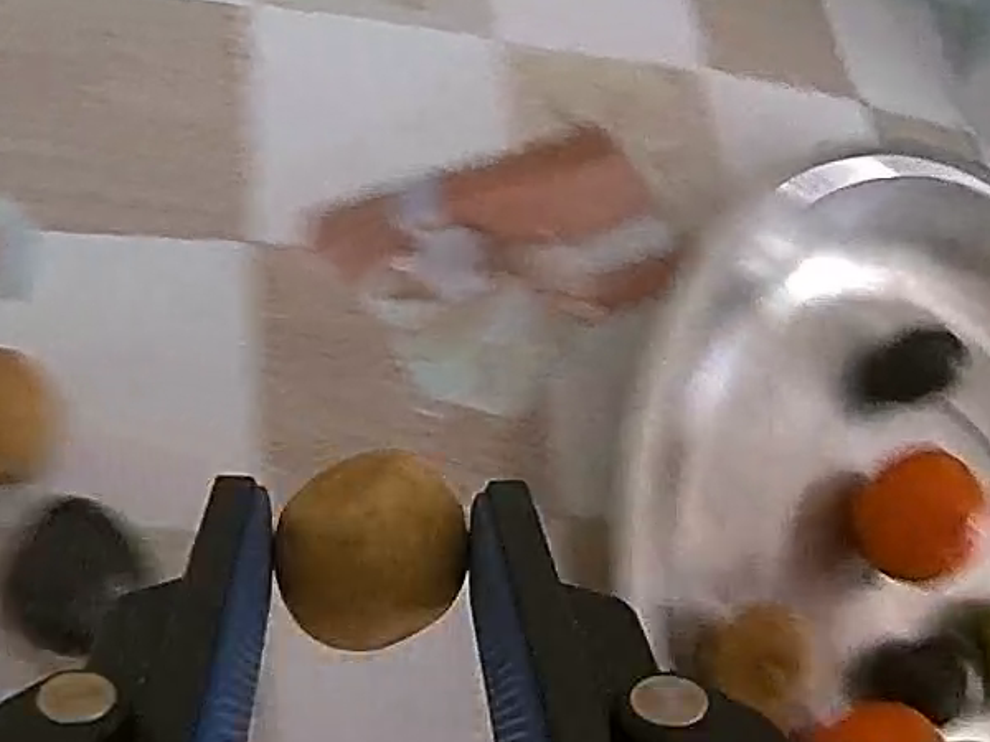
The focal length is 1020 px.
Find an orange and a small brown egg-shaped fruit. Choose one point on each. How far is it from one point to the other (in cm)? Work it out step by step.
Orange: at (921, 511), depth ≈ 21.2 cm
Small brown egg-shaped fruit: at (372, 535), depth ≈ 11.6 cm
Gap in the image plane ≈ 13.8 cm
Depth gap = 21.2 - 11.6 = 9.6 cm
Total distance = sqrt(gap in the image plane^2 + depth gap^2) = sqrt(13.8^2 + 9.6^2) = 16.8 cm
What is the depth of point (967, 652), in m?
0.209
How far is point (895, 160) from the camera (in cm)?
24.5
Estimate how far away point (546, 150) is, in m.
0.252
